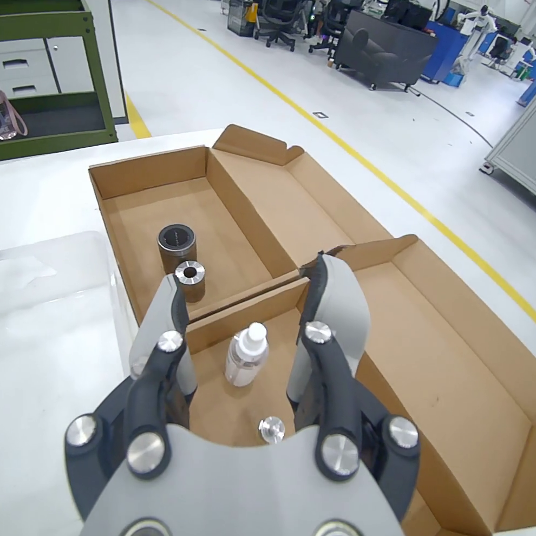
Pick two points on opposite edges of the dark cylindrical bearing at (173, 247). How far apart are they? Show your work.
Actual size ≈ 4.6 cm
Edges: (160, 251), (195, 243)
Apparent size = √((195 - 160)² + (251 - 243)²) = 36 px
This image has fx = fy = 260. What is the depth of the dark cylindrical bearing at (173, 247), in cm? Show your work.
Depth = focal length × actual size / apparent size = 260 × 4.6 / 36 = 33.2 cm
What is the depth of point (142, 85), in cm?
202.9
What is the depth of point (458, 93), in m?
3.335
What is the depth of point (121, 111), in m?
1.666
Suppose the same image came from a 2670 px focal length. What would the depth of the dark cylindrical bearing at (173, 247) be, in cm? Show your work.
Depth = focal length × actual size / apparent size = 2670 × 4.6 / 36 = 341.2 cm
